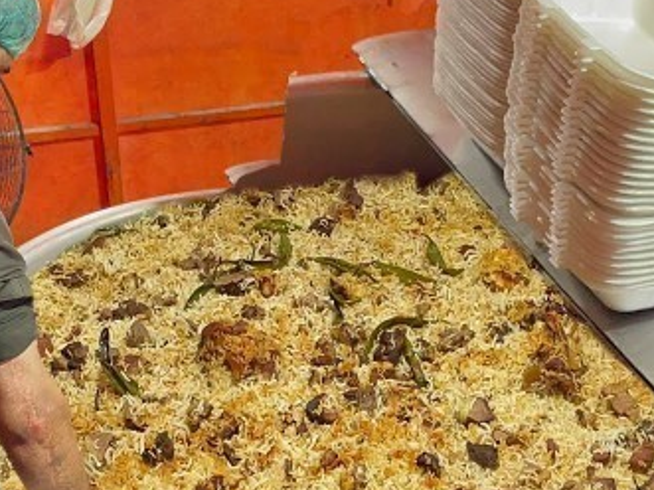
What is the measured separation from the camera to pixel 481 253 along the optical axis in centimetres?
332

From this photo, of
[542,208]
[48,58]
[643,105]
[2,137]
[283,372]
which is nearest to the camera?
[643,105]

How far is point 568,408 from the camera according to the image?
2754 mm

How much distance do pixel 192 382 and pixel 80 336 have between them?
1.31ft

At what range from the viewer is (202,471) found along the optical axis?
2569 millimetres

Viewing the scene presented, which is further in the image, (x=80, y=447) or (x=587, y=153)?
(x=80, y=447)

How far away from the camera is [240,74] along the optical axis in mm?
5497

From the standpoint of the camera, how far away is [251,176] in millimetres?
3576

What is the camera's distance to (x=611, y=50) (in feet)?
6.57

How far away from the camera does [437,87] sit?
9.58 feet

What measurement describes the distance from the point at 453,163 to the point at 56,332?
1241 mm

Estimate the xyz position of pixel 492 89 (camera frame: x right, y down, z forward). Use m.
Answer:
(0.40, -0.37, 2.58)

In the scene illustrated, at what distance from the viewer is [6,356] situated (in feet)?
6.63

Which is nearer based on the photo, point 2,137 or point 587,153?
point 587,153

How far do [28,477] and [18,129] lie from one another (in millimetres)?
1601

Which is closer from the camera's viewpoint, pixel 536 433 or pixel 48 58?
pixel 536 433

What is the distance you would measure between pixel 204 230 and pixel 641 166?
1.76m

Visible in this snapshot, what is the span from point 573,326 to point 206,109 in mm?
3001

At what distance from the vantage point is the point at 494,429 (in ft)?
8.80

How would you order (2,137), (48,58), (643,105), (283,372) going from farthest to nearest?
(48,58) > (2,137) > (283,372) > (643,105)

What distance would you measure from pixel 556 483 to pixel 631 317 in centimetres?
55

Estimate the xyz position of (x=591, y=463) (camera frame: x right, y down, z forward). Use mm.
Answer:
(642, 530, 2585)

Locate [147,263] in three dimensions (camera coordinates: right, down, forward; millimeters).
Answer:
(-562, 59, 3296)
